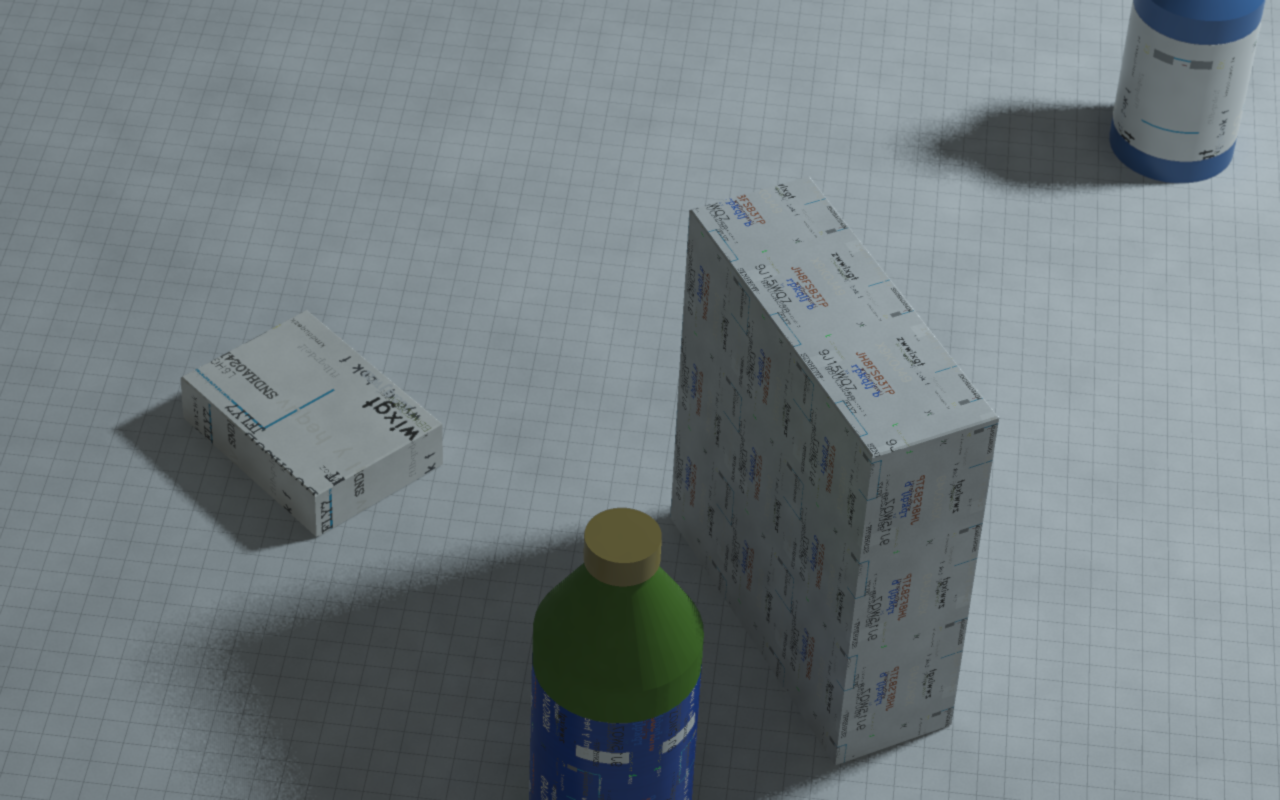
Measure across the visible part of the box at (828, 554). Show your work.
True size ≈ 22.4 cm
Endpoints: (817, 738), (849, 227)
Size in the image = √((849 - 817)² + (738 - 227)²) = 512 px
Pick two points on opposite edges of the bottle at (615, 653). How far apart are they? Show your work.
True size ≈ 6.7 cm
Endpoints: (532, 652), (701, 656)
Size in the image = √((701 - 532)² + (656 - 652)²) = 169 px
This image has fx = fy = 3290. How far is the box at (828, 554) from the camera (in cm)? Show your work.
Distance = focal length · true size / size in the image = 3290 · 22.4 / 512 = 143.9 cm
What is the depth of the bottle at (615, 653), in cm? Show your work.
Distance = focal length · true size / size in the image = 3290 · 6.7 / 169 = 130.4 cm
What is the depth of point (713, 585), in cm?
149.7
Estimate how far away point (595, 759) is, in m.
1.31
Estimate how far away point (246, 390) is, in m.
1.54
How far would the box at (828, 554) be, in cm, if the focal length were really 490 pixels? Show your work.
Distance = focal length · true size / size in the image = 490 · 22.4 / 512 = 21.4 cm
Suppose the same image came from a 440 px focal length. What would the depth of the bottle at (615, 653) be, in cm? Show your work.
Distance = focal length · true size / size in the image = 440 · 6.7 / 169 = 17.4 cm
